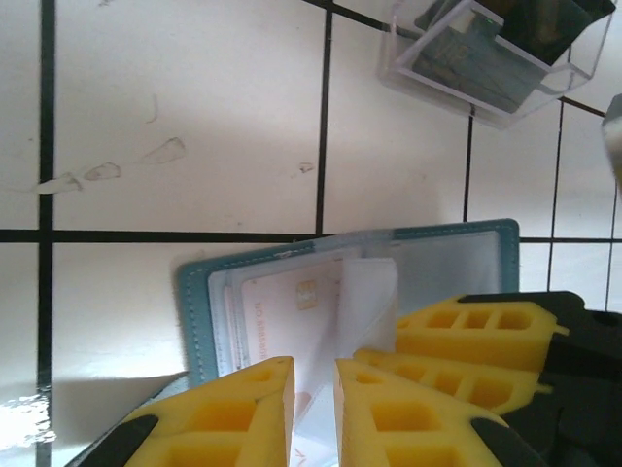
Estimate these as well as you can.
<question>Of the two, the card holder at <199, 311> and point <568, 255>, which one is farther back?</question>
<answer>Point <568, 255></answer>
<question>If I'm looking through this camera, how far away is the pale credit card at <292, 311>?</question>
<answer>Around 16.1cm</answer>
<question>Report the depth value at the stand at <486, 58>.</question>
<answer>Around 17.7cm</answer>
